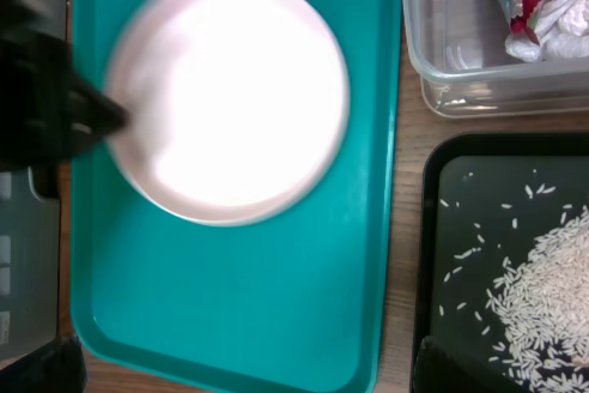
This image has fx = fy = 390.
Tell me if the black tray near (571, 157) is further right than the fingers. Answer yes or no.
yes
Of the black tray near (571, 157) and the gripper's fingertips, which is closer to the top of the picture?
The black tray near (571, 157) is closer to the top edge than the gripper's fingertips.
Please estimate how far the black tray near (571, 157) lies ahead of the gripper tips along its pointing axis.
The forward distance from the fingertips along the gripper's pointing direction to the black tray near (571, 157) is 15.7 centimetres.
